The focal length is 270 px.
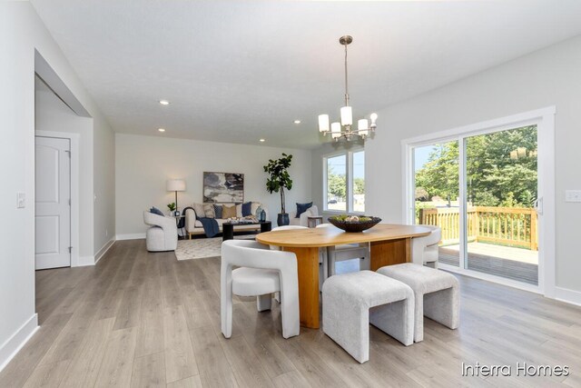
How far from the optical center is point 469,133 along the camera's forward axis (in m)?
3.54

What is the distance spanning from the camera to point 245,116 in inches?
203

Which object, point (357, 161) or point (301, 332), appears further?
point (357, 161)

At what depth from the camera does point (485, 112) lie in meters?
3.32

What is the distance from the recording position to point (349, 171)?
23.0ft

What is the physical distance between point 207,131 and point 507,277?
595 cm

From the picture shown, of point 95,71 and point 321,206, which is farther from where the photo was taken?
point 321,206

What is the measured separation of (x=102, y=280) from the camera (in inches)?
134

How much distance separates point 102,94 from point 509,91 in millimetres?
5337

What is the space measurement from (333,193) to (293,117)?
314 cm

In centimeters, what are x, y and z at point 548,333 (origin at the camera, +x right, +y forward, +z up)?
(196, 206, -106)

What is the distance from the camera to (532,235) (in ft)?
10.0

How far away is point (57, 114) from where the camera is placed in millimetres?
3930

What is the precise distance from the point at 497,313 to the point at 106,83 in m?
5.06

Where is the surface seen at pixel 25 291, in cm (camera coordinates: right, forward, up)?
(-198, 203, -73)

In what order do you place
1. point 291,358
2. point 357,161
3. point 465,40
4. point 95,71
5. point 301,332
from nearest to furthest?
point 291,358 → point 301,332 → point 465,40 → point 95,71 → point 357,161

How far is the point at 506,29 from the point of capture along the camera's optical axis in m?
2.48

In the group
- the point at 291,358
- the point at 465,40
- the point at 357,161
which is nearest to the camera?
the point at 291,358

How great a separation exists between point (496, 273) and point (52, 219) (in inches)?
236

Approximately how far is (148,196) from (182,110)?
306 centimetres

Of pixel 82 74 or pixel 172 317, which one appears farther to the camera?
pixel 82 74

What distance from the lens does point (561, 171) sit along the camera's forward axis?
8.96ft

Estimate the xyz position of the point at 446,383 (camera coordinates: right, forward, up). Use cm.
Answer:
(88, 153, -107)
